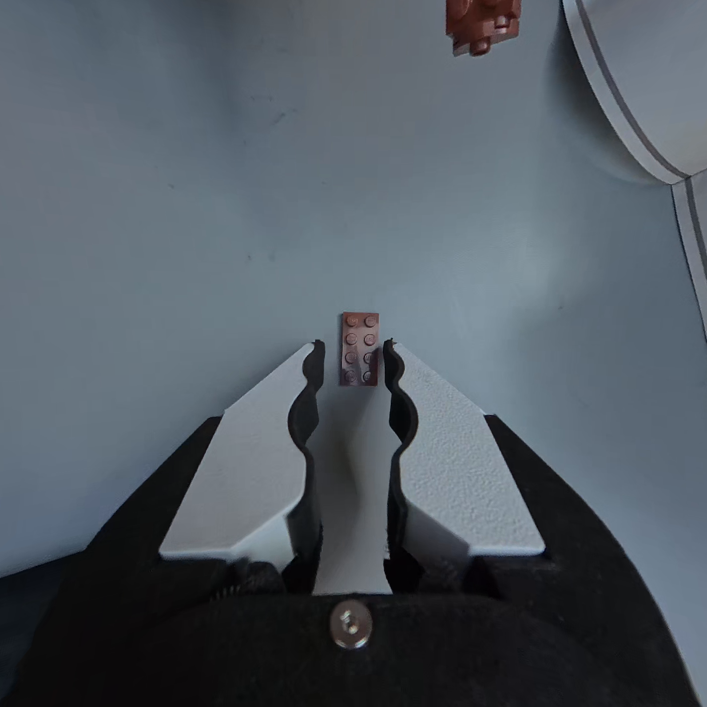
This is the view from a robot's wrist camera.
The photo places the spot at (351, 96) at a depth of seventeen centimetres.
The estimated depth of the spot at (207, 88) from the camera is seventeen centimetres.
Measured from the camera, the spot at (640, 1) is fifteen centimetres away.
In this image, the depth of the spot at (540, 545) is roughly six centimetres.
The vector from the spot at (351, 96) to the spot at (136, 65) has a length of nine centimetres.
